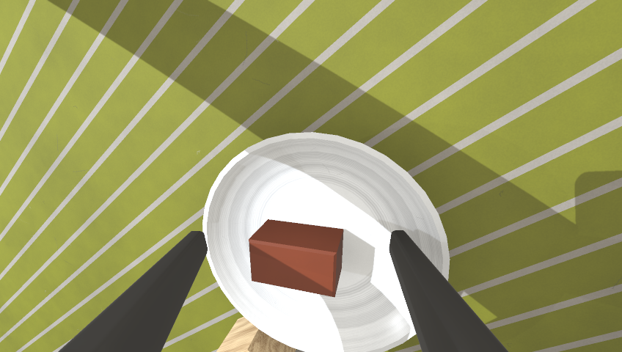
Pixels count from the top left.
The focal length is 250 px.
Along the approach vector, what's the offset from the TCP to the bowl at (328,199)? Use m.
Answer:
0.026m
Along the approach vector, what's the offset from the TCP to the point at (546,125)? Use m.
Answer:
0.011m
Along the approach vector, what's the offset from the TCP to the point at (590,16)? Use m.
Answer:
0.017m
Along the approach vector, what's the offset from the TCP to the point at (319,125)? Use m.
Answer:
0.038m
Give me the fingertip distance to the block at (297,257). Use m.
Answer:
0.009m
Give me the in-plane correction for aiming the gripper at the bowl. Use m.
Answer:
Right: 0.018m, then up: 0.011m
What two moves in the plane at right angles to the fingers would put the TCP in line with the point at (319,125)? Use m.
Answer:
Right: 0.012m, then up: 0.055m
